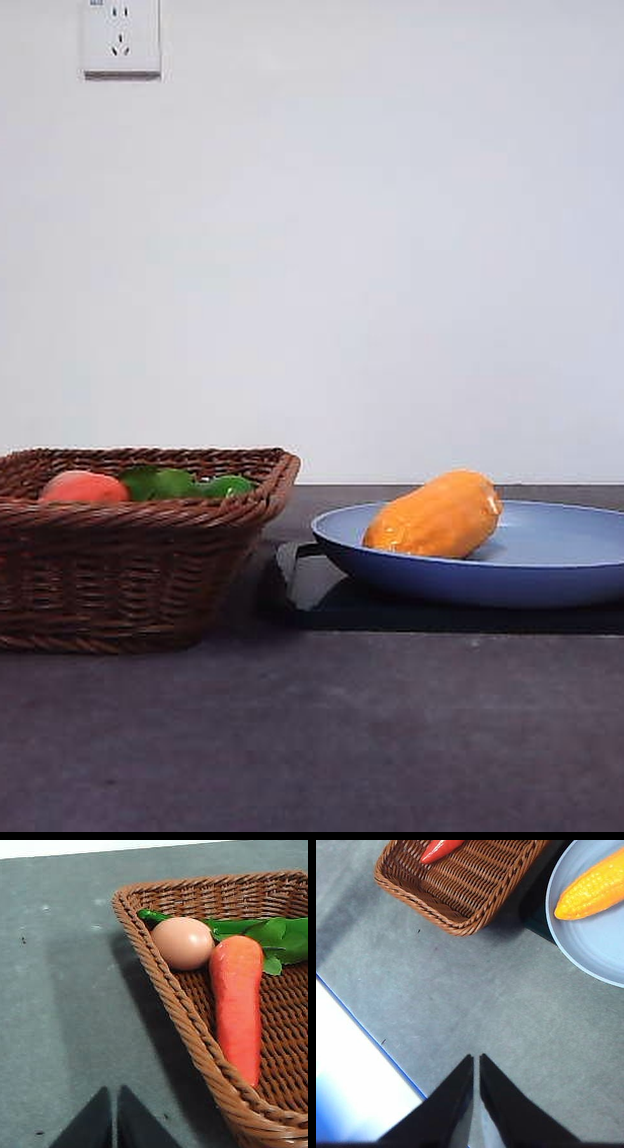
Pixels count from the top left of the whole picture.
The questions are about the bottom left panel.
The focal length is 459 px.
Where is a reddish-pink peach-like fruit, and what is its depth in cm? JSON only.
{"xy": [183, 942], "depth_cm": 36.6}
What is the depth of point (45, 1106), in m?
0.282
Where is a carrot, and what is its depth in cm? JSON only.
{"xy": [239, 1003], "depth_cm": 29.9}
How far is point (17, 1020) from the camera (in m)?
0.358
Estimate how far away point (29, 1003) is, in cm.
37.8
